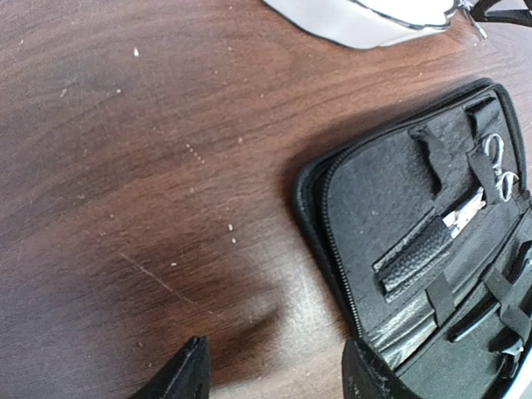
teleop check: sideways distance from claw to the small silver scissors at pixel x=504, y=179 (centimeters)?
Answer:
18 right
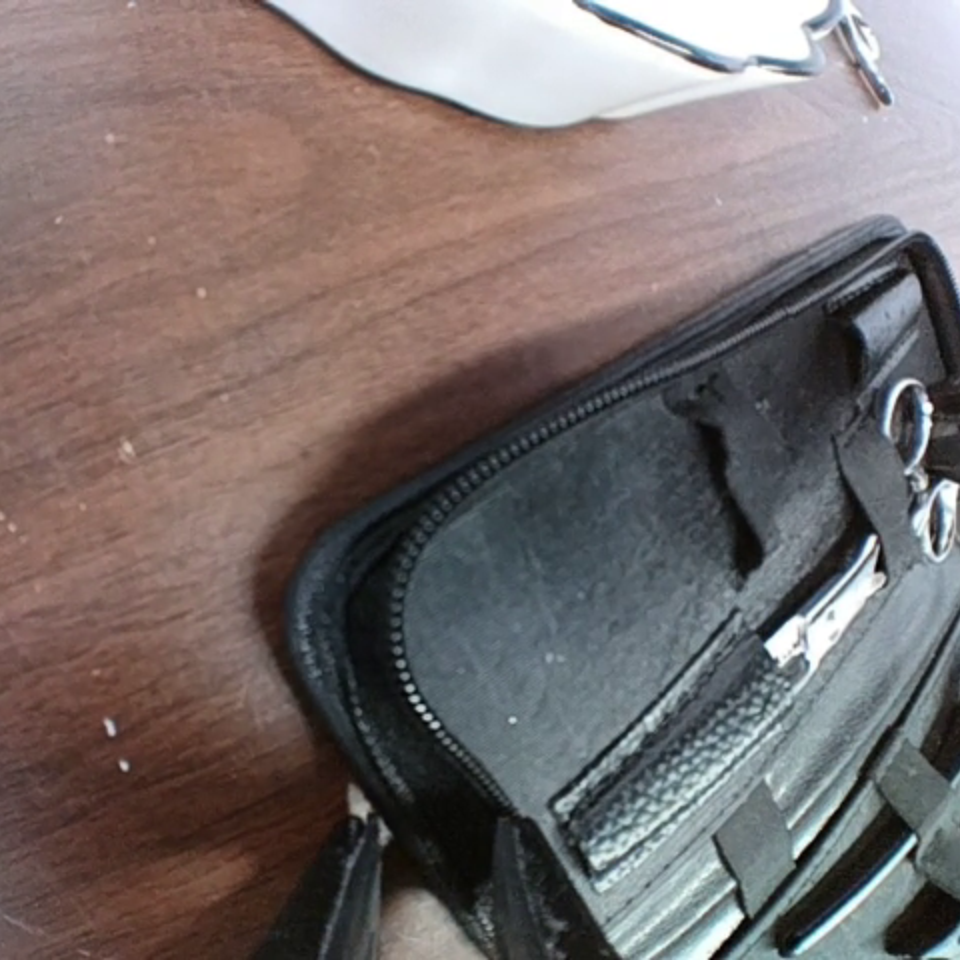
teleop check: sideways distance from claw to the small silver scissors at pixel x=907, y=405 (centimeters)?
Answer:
12 right
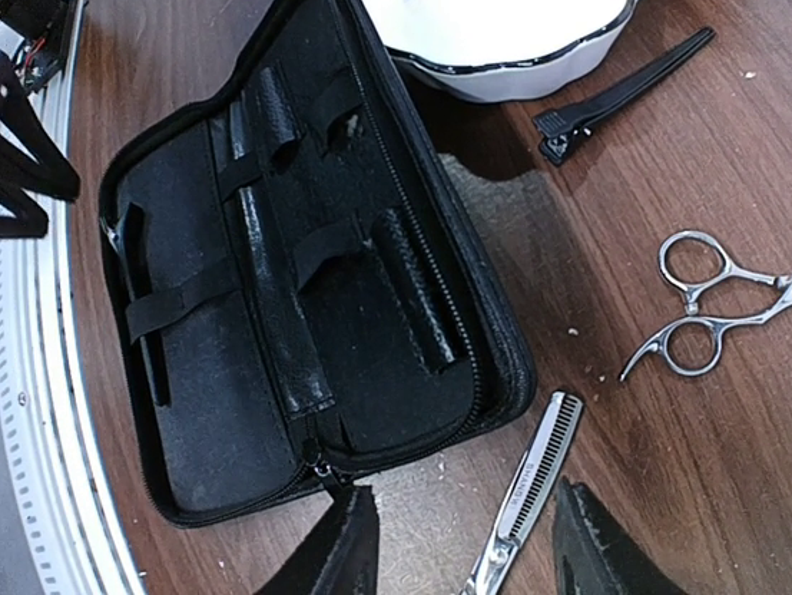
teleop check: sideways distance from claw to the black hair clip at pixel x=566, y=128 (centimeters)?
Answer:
4 right
